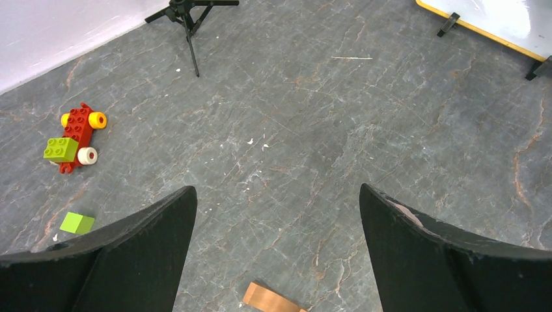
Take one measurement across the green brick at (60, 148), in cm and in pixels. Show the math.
Physical size ≈ 3.6 cm
Opposite edges: (60, 138), (60, 162)
Size in pixels = 162 - 138 = 24 px
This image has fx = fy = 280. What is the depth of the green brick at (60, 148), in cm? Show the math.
Distance from the camera = focal length * physical size / size in pixels = 280 * 3.6 / 24 = 42.0 cm
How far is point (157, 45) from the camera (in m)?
0.532
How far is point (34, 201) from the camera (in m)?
0.427
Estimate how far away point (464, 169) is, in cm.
39.7
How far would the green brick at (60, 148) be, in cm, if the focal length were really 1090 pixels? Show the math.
Distance from the camera = focal length * physical size / size in pixels = 1090 * 3.6 / 24 = 163.5 cm
